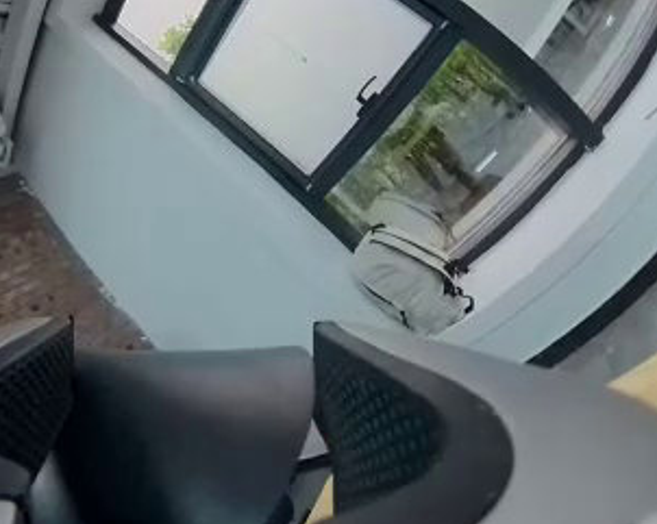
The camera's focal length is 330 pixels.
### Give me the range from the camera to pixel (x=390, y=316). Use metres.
Estimated at 1.294 m.

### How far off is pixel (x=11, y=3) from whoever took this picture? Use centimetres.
It's roughly 77.3 cm from the lens.

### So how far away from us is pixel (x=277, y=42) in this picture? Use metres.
It's roughly 1.146 m from the lens.

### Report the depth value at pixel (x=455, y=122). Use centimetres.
The camera is 125.7 cm from pixel (x=455, y=122).

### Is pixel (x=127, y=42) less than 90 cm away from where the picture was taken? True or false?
false

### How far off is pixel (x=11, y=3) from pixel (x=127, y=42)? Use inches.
About 28.8 in.

